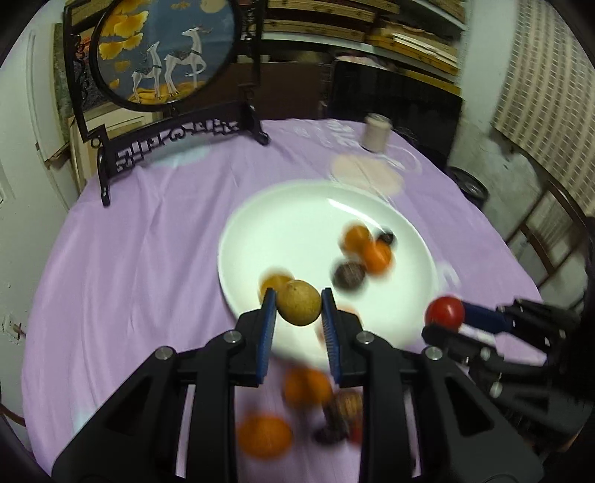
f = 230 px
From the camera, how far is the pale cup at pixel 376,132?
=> 484 millimeters
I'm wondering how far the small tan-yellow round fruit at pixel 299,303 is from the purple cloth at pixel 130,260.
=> 262 millimeters
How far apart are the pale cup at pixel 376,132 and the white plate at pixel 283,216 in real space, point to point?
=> 349 millimeters
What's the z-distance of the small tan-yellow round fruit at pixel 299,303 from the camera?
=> 111 millimeters
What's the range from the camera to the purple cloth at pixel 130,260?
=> 245 millimeters
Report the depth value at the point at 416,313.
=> 215 millimeters
